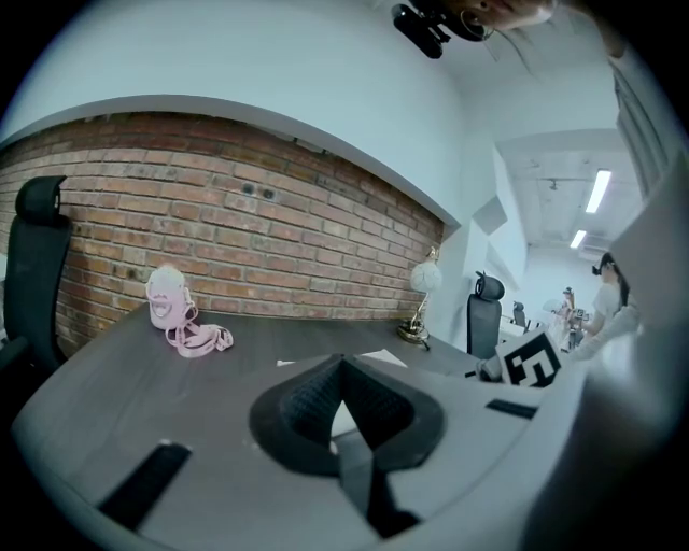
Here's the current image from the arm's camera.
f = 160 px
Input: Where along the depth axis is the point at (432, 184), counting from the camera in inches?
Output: 27.5 inches
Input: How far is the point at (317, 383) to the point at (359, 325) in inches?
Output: 26.1 inches
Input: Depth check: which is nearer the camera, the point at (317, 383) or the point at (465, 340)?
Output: the point at (317, 383)
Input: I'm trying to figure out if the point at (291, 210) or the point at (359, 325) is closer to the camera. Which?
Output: the point at (291, 210)
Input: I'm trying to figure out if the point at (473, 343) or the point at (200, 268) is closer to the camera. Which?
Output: the point at (200, 268)
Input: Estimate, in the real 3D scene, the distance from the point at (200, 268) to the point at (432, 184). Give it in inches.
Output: 41.3 inches
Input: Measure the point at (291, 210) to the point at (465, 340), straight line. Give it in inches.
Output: 56.3 inches
